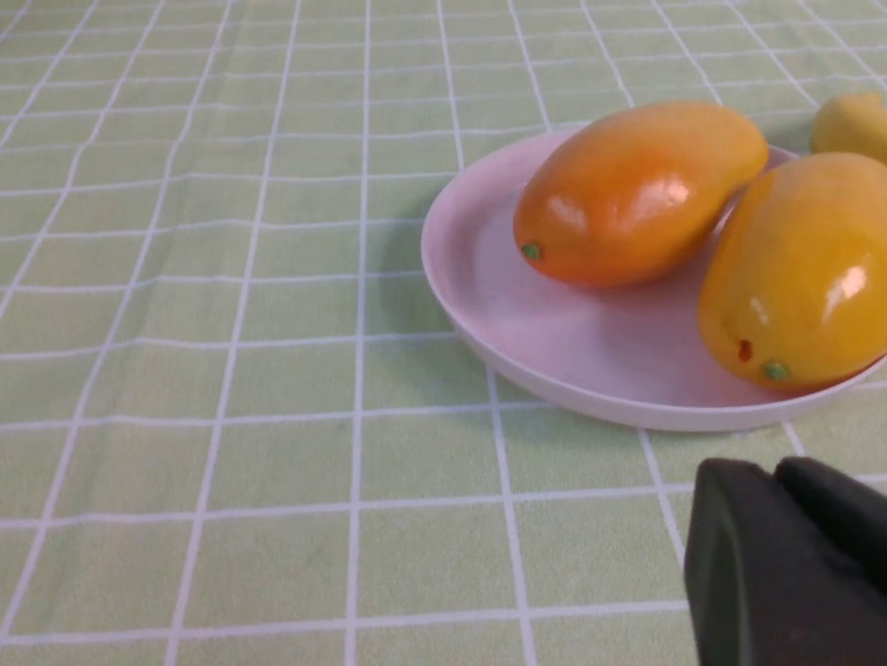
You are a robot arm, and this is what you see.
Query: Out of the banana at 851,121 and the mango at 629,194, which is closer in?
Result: the mango
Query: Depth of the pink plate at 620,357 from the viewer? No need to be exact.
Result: 12 inches
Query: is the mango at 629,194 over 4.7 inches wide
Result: nope
